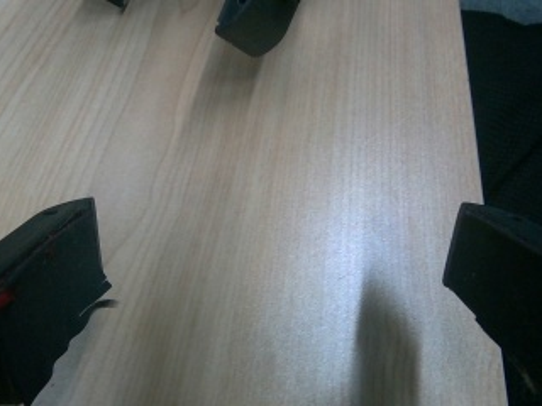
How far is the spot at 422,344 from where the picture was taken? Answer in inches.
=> 4.5 in
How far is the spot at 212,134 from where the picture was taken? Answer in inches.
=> 5.5 in
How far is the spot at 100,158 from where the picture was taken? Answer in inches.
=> 5.1 in
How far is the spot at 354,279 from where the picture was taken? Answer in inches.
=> 4.8 in
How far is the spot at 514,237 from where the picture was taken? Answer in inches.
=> 3.0 in
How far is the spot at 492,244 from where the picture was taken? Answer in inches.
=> 3.2 in
